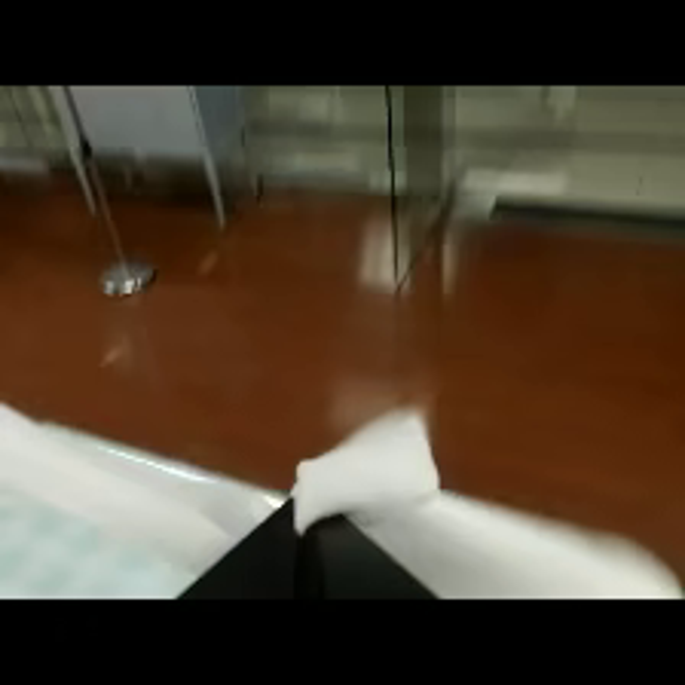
Need depth of the point at x=19, y=558 from the camera.
Answer:
91.8 centimeters.
Checking: how far is the point at x=41, y=521 from my camera right now?
Answer:
96.4 centimeters.
Distance from camera: which is greater, the point at x=347, y=567 or the point at x=47, y=576?
Answer:
The point at x=47, y=576.
how far away is the point at x=25, y=551 from the camera in this shot
Answer:
92.6 centimeters.
Depth to the point at x=47, y=573, please.
Answer:
89.4 centimeters.
